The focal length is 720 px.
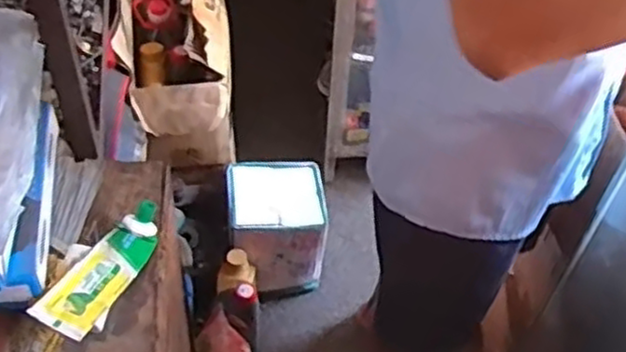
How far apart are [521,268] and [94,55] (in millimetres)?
889

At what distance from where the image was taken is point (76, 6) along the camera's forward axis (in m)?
1.170

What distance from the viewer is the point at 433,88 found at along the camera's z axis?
79.2 centimetres

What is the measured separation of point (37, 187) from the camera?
742mm

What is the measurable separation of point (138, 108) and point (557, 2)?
1013mm

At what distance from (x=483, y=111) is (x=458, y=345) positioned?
488mm

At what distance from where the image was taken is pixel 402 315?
1138 millimetres

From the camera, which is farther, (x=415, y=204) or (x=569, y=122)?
(x=415, y=204)

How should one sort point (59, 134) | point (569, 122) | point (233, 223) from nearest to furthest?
point (569, 122) → point (59, 134) → point (233, 223)

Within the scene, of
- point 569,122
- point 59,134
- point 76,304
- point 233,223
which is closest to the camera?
point 76,304

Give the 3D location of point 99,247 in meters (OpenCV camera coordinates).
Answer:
(-0.229, 0.077, 0.757)

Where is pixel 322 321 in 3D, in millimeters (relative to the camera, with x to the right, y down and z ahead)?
(21, 339, 1652)

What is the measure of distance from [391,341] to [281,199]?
0.488 m

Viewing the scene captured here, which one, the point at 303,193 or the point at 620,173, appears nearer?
the point at 620,173

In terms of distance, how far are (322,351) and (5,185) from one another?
3.607 feet

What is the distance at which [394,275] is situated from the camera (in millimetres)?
1126

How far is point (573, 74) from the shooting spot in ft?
2.457

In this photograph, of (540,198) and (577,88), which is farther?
(540,198)

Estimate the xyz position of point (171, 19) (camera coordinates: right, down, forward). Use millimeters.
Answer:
(-304, -333, 1547)

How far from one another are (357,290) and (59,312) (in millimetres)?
1095

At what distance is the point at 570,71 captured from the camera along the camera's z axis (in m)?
0.744

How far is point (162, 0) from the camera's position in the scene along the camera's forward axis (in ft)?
5.095

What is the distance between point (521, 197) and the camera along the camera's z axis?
86.5cm
